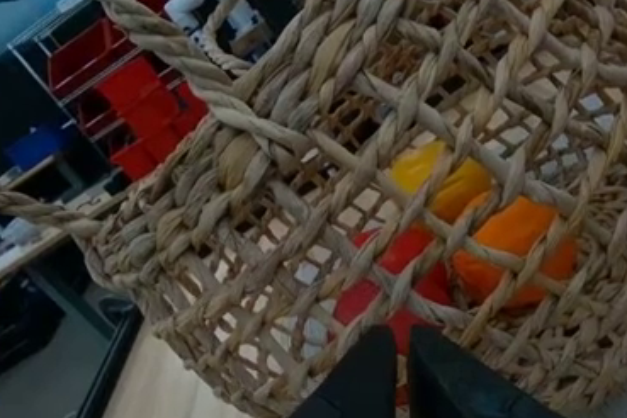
left-right and up-down from the gripper axis to the basket at (447, 34)	1.9 cm right, then 6.3 cm up.
the basket at (447, 34) depth from viewpoint	18.4 cm.
